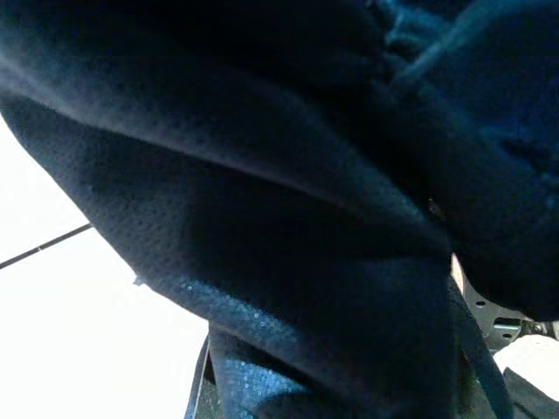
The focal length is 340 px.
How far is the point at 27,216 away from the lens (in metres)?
1.49

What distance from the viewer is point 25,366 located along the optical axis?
984mm

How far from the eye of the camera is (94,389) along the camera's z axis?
882 millimetres

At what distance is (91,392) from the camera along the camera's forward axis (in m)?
0.88

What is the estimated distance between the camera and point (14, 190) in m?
1.43

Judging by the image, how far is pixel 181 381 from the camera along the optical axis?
0.86m

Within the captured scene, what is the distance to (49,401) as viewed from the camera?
2.877ft

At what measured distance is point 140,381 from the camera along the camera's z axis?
0.88m
